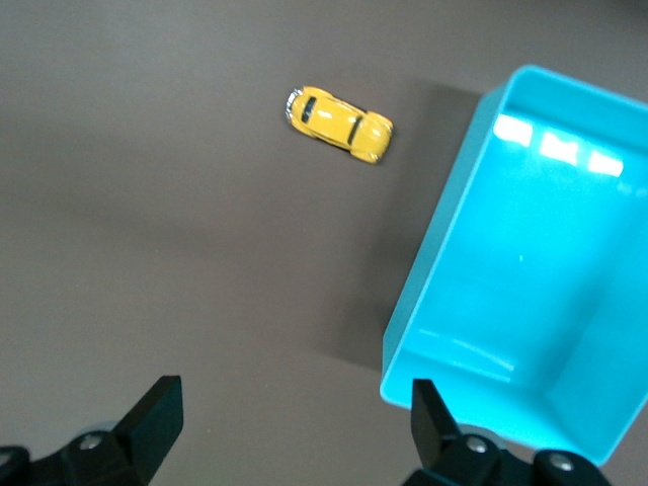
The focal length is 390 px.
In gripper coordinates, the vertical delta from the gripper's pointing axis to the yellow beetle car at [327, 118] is 0.157 m up.
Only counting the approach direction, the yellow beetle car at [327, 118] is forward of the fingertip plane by 0.245 m.
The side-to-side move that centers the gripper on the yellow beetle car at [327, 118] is 0.014 m right.
